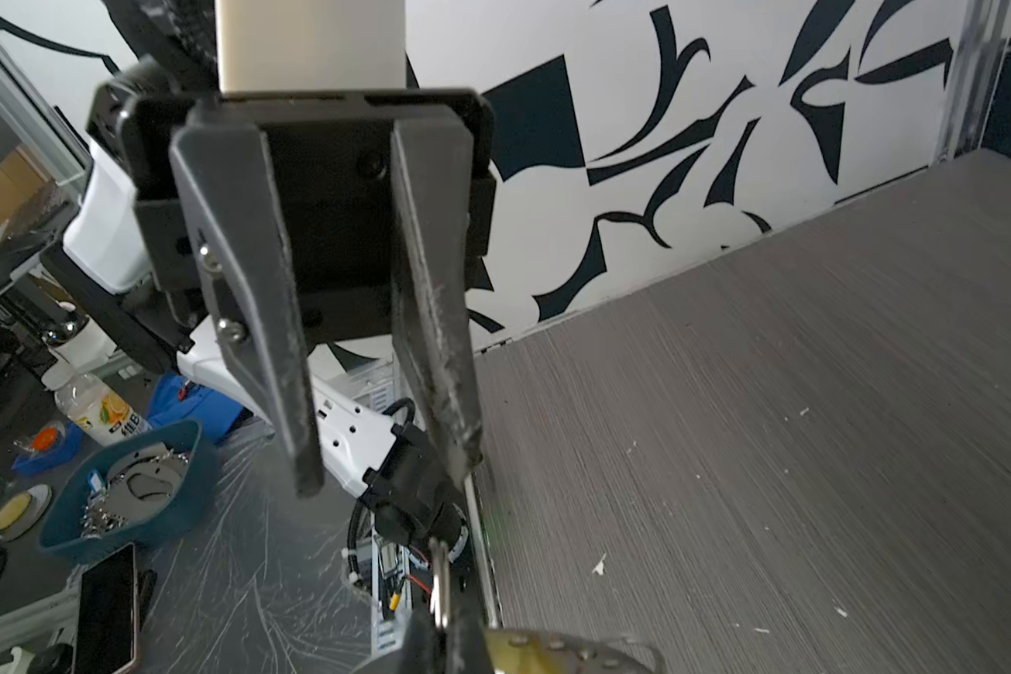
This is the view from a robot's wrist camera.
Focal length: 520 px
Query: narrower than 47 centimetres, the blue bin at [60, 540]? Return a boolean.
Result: true
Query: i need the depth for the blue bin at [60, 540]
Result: ~72.7 centimetres
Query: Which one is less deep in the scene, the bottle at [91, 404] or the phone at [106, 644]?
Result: the phone
